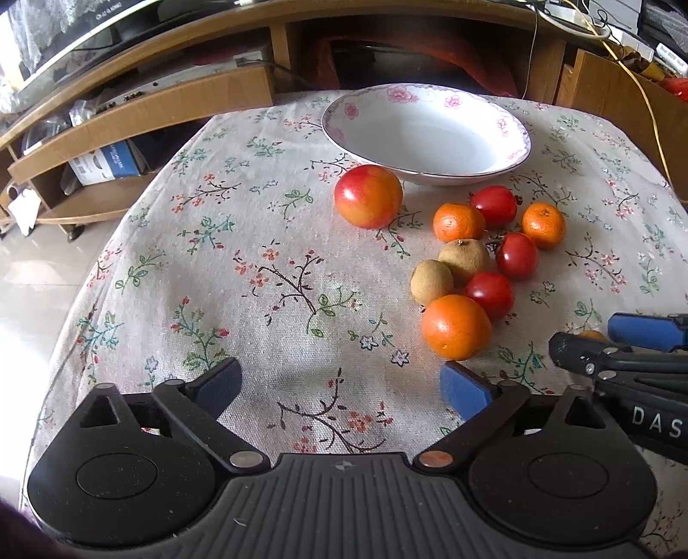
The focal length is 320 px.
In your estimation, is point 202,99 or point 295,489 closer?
point 295,489

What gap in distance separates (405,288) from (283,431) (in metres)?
0.10

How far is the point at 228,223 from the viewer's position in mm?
226

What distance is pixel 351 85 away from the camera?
409 millimetres

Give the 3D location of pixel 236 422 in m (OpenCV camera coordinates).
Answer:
(-0.053, 0.065, 0.144)

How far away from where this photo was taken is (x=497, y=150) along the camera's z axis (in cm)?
24.5

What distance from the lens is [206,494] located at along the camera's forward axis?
4.7 cm

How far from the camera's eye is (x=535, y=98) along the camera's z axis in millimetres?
413

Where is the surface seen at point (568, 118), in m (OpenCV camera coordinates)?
(0.295, -0.225, 0.299)

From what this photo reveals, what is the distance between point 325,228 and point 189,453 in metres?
0.18

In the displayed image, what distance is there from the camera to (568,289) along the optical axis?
0.18 meters

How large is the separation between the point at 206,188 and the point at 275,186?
0.07 meters

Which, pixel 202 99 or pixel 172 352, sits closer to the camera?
pixel 172 352

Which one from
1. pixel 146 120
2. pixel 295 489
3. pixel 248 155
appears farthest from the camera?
pixel 146 120

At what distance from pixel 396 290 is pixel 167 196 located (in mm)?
216

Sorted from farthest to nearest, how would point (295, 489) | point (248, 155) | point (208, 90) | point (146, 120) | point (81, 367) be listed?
point (146, 120) > point (208, 90) > point (248, 155) > point (81, 367) > point (295, 489)

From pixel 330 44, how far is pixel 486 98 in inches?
9.08

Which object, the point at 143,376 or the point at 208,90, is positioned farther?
the point at 208,90

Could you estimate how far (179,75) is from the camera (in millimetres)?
344

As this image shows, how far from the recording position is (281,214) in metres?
0.23

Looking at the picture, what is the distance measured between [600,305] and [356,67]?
443 millimetres

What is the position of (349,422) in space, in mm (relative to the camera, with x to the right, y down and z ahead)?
(3, 63, 145)

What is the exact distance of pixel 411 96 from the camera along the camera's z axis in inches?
11.59
